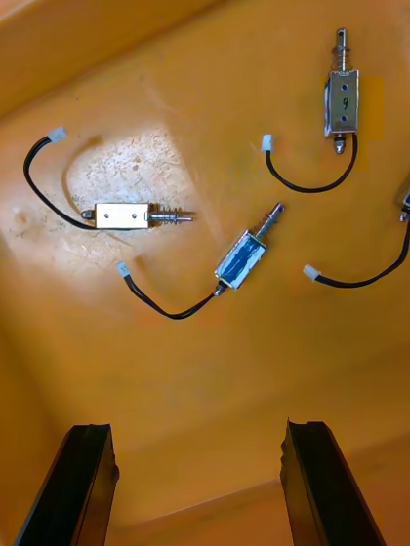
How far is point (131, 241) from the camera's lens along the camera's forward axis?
22.3cm

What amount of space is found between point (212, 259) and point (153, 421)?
111 millimetres

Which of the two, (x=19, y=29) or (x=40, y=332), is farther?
(x=40, y=332)

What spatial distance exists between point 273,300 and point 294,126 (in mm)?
98

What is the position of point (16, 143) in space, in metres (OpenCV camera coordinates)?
(-0.109, -0.075, 0.216)

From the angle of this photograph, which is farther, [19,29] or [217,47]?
[217,47]

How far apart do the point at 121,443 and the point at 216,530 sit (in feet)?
0.25

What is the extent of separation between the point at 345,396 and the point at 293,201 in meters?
0.12

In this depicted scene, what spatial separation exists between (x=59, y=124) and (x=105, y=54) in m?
0.05

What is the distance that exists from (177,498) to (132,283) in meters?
0.15

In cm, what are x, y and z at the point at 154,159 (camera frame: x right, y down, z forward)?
(-2.8, -6.4, 21.3)

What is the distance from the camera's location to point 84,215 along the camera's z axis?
212 mm

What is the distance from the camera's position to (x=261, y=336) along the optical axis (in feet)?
0.75

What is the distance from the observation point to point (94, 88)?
207 millimetres

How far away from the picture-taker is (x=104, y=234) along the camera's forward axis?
8.79 inches

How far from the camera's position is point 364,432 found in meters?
0.24

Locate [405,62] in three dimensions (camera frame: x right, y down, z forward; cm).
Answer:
(10.4, -10.9, 19.3)

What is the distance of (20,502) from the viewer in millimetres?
212

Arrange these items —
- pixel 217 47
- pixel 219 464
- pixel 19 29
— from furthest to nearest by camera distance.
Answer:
pixel 219 464, pixel 217 47, pixel 19 29

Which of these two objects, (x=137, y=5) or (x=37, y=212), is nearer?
(x=137, y=5)

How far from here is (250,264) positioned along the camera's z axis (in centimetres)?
20.7

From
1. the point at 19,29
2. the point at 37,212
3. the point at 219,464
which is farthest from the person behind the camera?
the point at 219,464

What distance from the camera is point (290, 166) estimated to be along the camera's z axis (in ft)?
0.68
